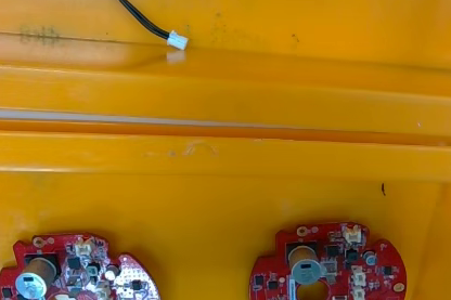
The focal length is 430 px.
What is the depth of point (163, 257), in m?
0.24
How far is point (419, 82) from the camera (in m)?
0.18
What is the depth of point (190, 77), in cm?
14.3
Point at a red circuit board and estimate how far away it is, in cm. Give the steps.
Position in the image: (361, 285)
Endpoints: (251, 281), (404, 292)
Size in the image = sqrt((404 - 251)**2 + (292 - 281)**2) = 153 px
Real size ~ 9.1 cm
Distance from the camera = focal length * real size / size in the image = 430 * 9.1 / 153 = 25.6 cm
